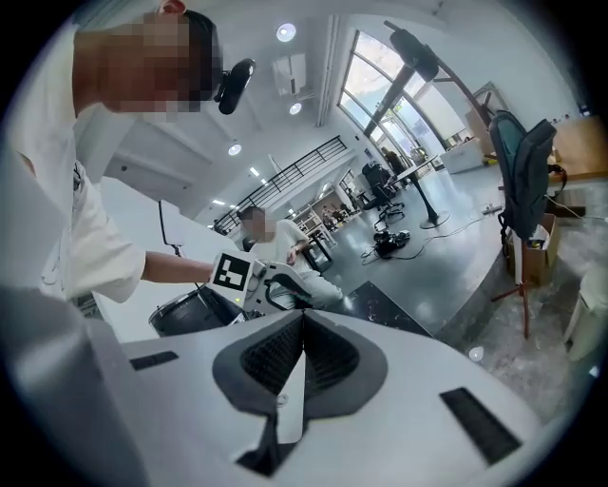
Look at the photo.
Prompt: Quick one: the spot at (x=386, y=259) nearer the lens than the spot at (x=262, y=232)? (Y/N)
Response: N

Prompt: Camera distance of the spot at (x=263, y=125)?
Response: about 5.00 metres

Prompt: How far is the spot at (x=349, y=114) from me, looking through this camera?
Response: about 4.42 metres

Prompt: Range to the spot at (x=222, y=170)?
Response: about 5.77 metres

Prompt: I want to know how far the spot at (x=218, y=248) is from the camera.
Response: about 3.41 metres

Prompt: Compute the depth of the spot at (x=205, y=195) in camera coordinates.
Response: about 6.12 metres

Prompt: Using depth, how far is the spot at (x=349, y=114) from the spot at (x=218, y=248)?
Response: about 6.62 metres

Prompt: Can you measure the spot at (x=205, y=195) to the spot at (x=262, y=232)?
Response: about 7.10 metres

